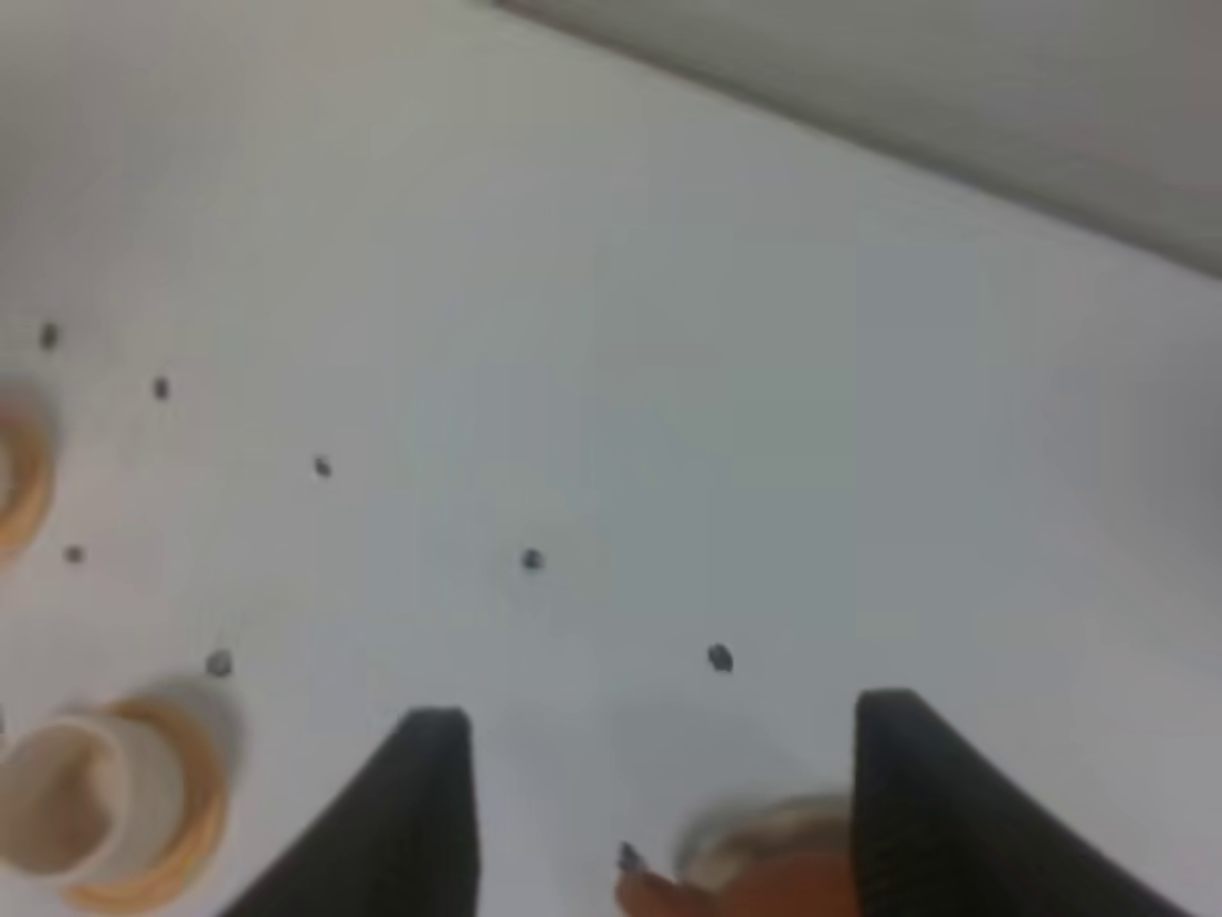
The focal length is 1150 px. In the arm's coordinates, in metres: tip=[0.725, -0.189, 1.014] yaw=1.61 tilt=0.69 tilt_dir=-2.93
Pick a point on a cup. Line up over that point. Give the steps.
Cup: at (67, 801)
Spot straight below the gripper: (745, 790)
Offset right in the picture ~ -0.242 m
Offset up in the picture ~ 0.000 m
Picture right, in the arm's axes = (cos(yaw), sin(yaw)) = (cos(1.61), sin(1.61)) = (-0.039, 0.999)
Picture up, in the arm's axes = (-sin(yaw), cos(yaw)) = (-0.999, -0.039)
Move = offset right * picture right + offset up * picture up = -0.242 * (-0.039, 0.999) + 0.000 * (-0.999, -0.039) = (0.009, -0.242) m
Goal = tip + move = (0.725, -0.189) + (0.009, -0.242) = (0.734, -0.431) m
Distance to move = sqrt(0.009**2 + (-0.242)**2) = 0.242 m
Lined up before moving (within 0.02 m)? 0.242 >= 0.02, so no
